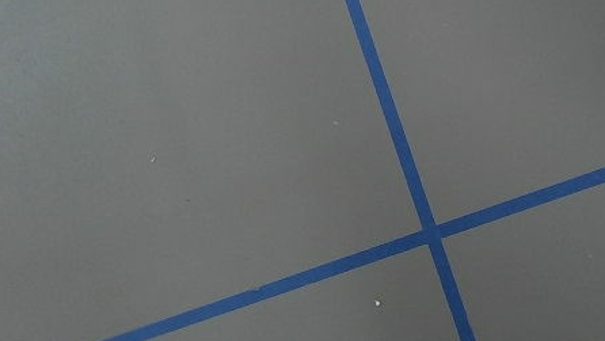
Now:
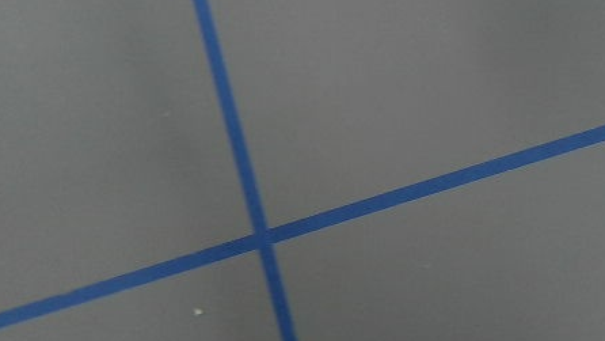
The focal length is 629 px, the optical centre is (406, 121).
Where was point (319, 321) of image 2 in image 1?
[490, 309]
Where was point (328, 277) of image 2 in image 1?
[496, 268]
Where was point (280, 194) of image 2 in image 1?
[445, 192]
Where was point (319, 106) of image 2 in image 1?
[476, 108]
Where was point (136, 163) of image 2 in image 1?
[311, 169]
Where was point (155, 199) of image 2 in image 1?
[330, 201]
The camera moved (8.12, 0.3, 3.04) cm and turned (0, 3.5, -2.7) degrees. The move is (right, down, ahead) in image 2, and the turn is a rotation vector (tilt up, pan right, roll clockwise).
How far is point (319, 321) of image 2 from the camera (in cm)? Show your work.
In image 1: (490, 309)
Lens distortion: small
Without the rotation = (490, 309) rotated by (0, -3.5, 2.7) degrees = (442, 311)
Disparity in x = 442 - 319 = 123 px
Pixels from centre = 442 - 406 = 36 px
Depth = (focal length × move right - pixels from centre × move ahead) / disparity = (629 × 8.12 - 36 × 3.04) / 123 = (5107.48 - 109.44) / 123 = 4998.04 / 123 = 40.6 cm
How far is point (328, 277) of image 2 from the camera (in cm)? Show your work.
In image 1: (496, 268)
Lens distortion: small
Without the rotation = (496, 268) rotated by (0, -3.5, 2.7) degrees = (450, 270)
Disparity in x = 450 - 328 = 122 px
Pixels from centre = 450 - 406 = 44 px
Depth = (focal length × move right - pixels from centre × move ahead) / disparity = (629 × 8.12 - 44 × 3.04) / 122 = (5107.48 - 133.76) / 122 = 4973.72 / 122 = 40.8 cm
